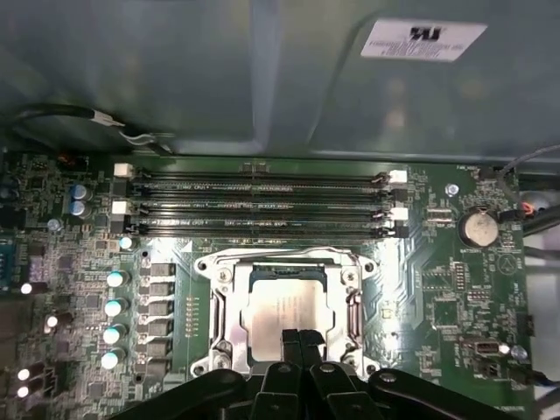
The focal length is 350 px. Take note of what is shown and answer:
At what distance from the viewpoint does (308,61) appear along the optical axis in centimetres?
10.9

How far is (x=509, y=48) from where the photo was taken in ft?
0.329

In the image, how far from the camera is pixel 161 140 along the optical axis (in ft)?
0.617

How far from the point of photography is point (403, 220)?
7.33 inches

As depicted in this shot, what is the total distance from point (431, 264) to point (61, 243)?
21.0 cm

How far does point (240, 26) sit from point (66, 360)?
0.611 feet

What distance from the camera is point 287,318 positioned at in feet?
0.606

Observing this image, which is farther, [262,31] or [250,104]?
[250,104]

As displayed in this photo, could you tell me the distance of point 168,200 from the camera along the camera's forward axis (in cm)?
19.4

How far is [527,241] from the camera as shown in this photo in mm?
223

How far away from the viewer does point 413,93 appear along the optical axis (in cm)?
12.8

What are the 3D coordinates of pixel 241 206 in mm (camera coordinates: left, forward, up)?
(21, 197, 4)

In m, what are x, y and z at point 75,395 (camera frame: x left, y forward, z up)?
(0.107, 0.181, -0.095)

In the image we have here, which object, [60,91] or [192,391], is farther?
[60,91]

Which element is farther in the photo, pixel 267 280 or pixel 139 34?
pixel 267 280

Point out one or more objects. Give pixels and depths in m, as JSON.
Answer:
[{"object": "cpu", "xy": [283, 317], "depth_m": 0.185}]

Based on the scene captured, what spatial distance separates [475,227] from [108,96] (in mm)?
201

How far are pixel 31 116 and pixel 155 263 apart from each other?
0.290 ft
